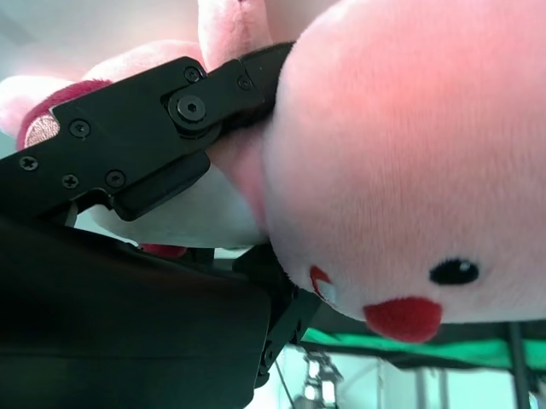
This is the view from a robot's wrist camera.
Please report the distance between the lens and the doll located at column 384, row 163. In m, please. About 0.071 m
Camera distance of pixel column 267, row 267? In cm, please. About 11.0 cm
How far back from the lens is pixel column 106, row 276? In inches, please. About 2.4 in
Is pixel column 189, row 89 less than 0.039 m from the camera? No
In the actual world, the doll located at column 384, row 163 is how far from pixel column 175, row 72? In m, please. About 0.051 m
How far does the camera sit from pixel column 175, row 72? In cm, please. About 7.6 cm
